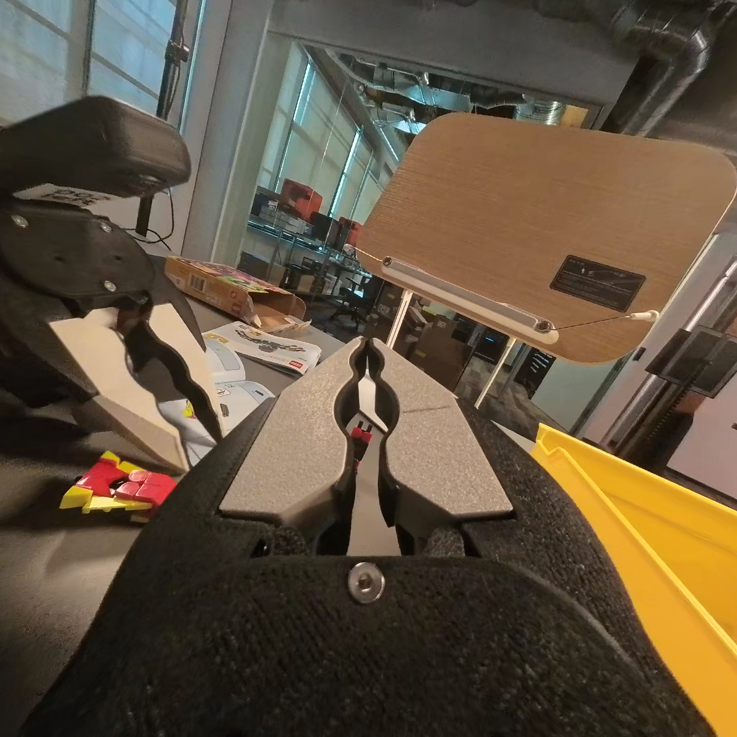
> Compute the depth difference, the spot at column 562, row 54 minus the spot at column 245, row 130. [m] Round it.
-0.96 m.
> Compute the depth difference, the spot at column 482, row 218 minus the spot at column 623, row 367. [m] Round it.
-2.98 m.
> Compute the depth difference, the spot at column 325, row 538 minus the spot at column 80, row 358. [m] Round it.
0.03 m.
